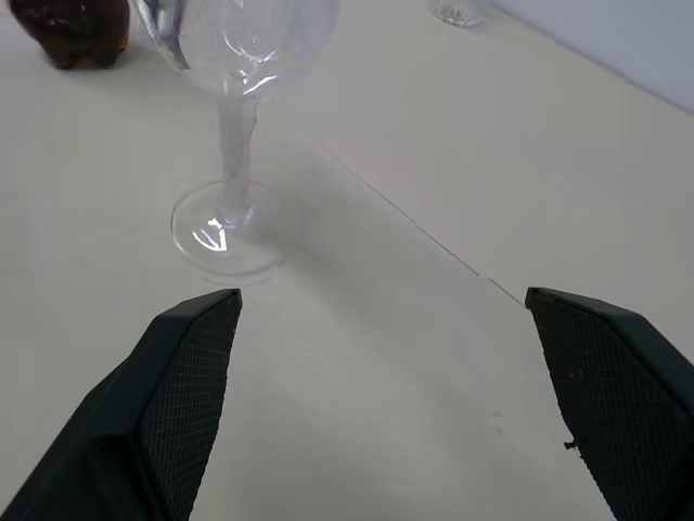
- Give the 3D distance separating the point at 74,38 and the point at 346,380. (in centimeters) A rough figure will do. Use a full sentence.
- The point at 74,38 and the point at 346,380 are 29 cm apart.
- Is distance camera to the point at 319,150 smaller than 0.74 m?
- yes
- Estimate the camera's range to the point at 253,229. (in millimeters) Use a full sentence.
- The point at 253,229 has a depth from the camera of 254 mm.
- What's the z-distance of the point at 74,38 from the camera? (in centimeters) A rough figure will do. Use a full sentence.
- In camera coordinates, the point at 74,38 has a depth of 29 cm.
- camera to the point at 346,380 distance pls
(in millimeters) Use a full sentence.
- Along the camera's viewing axis, the point at 346,380 is 205 mm out.
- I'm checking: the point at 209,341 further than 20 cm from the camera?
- no
